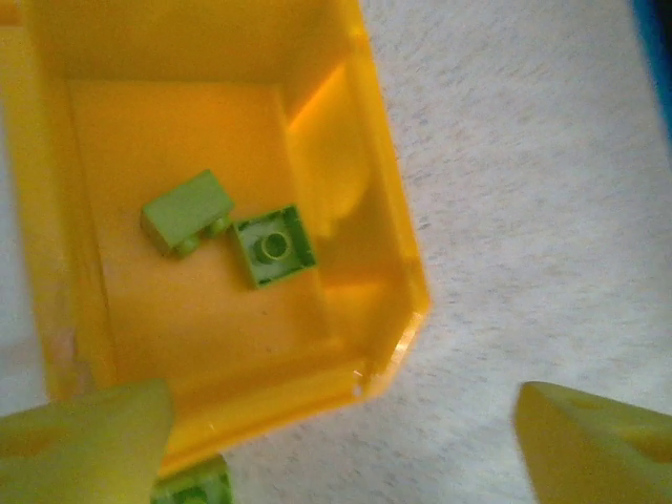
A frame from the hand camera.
- If someone looks at this photo as it is, which side, right or left, should they search for the green brick seen at (190, 212)?
- Left.
- From the camera's view, is it false that the green brick seen at (190, 212) is to the left of the gripper?
- No.
